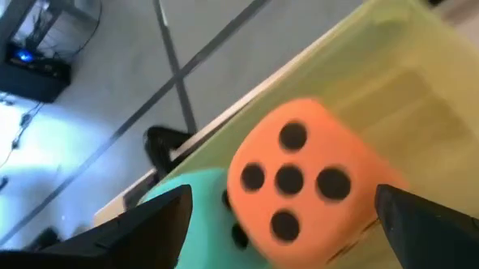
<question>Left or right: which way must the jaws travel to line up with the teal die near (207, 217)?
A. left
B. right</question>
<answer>A</answer>
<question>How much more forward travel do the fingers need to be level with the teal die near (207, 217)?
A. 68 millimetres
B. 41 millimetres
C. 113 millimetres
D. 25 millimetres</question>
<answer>B</answer>
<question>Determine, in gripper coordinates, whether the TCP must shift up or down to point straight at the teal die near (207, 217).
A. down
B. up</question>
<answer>A</answer>
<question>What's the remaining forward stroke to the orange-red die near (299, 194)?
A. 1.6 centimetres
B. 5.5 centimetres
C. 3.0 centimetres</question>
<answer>A</answer>
